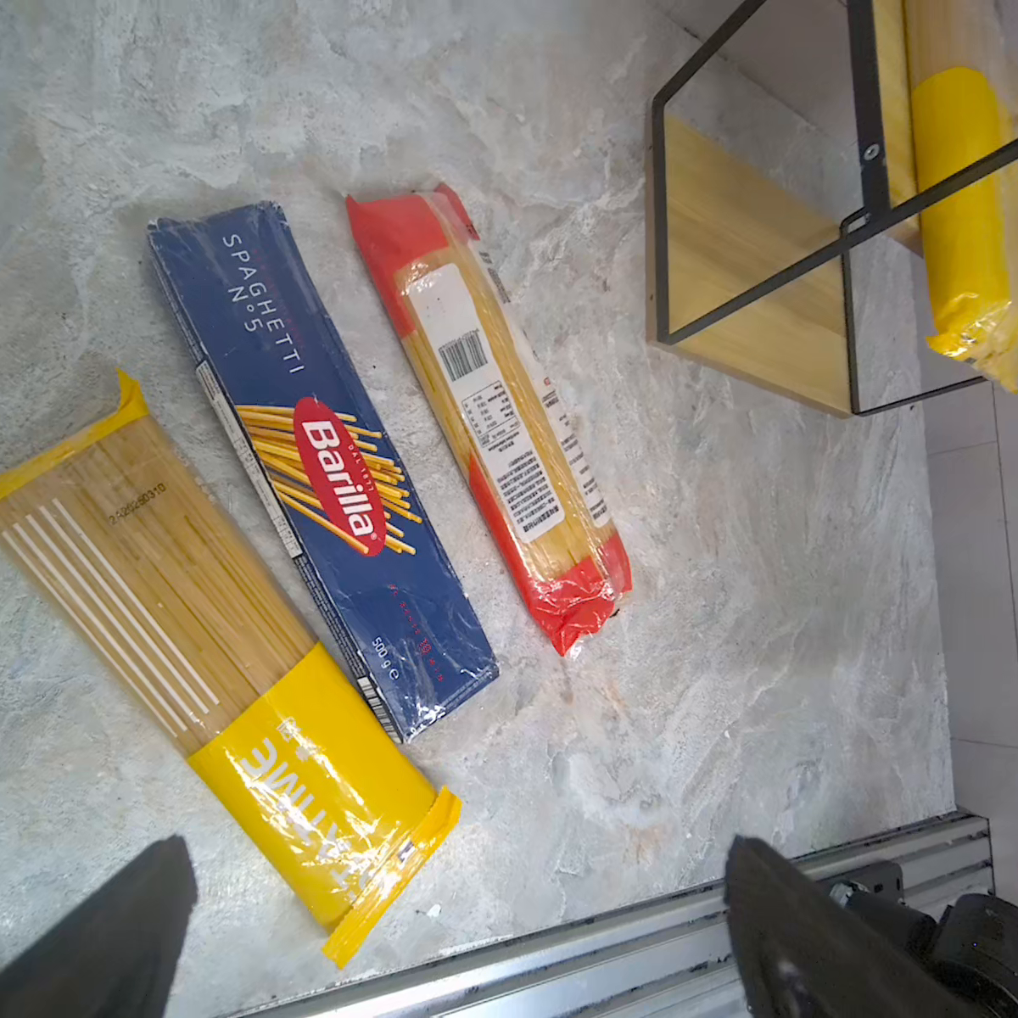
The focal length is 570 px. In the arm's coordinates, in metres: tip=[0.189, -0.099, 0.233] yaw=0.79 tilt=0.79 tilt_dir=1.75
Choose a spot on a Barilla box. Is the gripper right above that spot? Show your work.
Barilla box: pixel (319, 454)
Spot straight below the gripper: (250, 704)
Gap right in the image: about 0.026 m
Gap up in the image: about 0.116 m
Image right, in the arm's axes = (cos(yaw), sin(yaw)) = (cos(0.79), sin(0.79)) = (0.704, 0.710)
Image up, in the arm's axes = (-sin(yaw), cos(yaw)) = (-0.710, 0.704)
Move = gap right * image right + gap up * image up = 0.026 * (0.704, 0.710) + 0.116 * (-0.710, 0.704) = (-0.064, 0.100) m
Goal = tip + move = (0.189, -0.099) + (-0.064, 0.100) = (0.125, 0.001) m
Length of the move = sqrt((-0.064)^2 + 0.100^2) = 0.119 m
Lined up (within 0.02 m)? 0.119 >= 0.02, so no
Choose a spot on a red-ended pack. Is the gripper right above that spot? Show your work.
Red-ended pack: pixel (489, 387)
Spot straight below the gripper: (250, 704)
Gap right in the image: about 0.136 m
Gap up in the image: about 0.174 m
Image right, in the arm's axes = (cos(yaw), sin(yaw)) = (cos(0.79), sin(0.79)) = (0.704, 0.710)
Image up, in the arm's axes = (-sin(yaw), cos(yaw)) = (-0.710, 0.704)
Move = gap right * image right + gap up * image up = 0.136 * (0.704, 0.710) + 0.174 * (-0.710, 0.704) = (-0.028, 0.219) m
Goal = tip + move = (0.189, -0.099) + (-0.028, 0.219) = (0.161, 0.120) m
Length of the move = sqrt((-0.028)^2 + 0.219^2) = 0.221 m
Lined up (within 0.02 m)? 0.221 >= 0.02, so no
